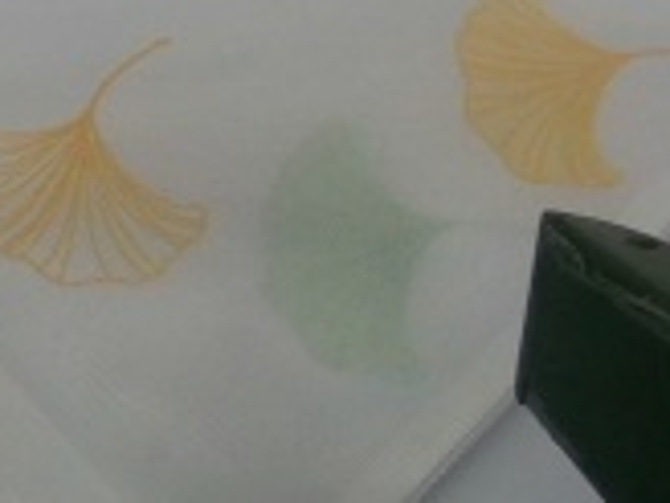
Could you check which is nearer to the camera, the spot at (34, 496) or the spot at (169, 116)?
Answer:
The spot at (34, 496).
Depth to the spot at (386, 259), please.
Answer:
~16.7 centimetres.
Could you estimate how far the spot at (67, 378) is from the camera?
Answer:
~14.4 centimetres.
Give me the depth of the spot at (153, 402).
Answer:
~14.4 centimetres.
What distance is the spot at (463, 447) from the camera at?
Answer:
~14.9 centimetres.
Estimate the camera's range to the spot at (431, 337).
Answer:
~15.9 centimetres.
